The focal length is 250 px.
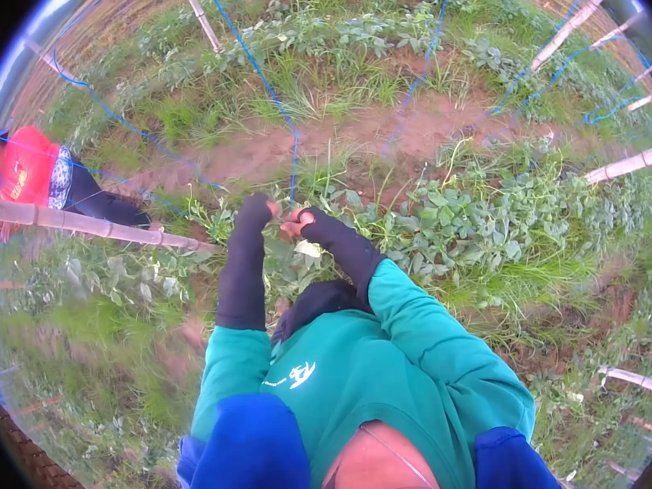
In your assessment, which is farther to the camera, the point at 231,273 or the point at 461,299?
the point at 461,299

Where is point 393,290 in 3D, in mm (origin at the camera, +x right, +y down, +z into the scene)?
(104, 72, 376)

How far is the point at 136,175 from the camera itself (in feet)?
4.646

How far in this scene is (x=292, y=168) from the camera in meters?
1.336

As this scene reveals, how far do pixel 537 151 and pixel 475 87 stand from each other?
620 mm

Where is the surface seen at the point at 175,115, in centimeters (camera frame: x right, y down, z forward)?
(-96.7, -81.7, 122.9)

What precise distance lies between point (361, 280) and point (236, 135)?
137.4cm

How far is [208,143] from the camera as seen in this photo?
1.370m

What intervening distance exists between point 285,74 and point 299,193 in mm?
762

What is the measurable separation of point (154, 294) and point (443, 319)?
1517 mm

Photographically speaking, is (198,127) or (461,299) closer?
(461,299)

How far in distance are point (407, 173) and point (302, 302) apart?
971 mm

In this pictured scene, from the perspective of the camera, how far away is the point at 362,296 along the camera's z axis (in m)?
0.420

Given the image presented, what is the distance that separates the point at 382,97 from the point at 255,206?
1246mm

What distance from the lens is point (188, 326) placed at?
1.293 metres

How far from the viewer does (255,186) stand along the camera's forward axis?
125.0 centimetres

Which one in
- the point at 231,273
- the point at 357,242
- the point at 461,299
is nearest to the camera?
the point at 231,273

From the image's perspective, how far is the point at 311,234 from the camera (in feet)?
1.547

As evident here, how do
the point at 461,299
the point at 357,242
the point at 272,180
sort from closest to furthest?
the point at 357,242 < the point at 461,299 < the point at 272,180

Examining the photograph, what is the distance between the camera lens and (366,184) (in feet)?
4.159

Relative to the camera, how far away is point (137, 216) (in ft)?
3.765

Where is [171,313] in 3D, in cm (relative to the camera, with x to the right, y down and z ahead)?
(-89.4, 38.8, 120.6)
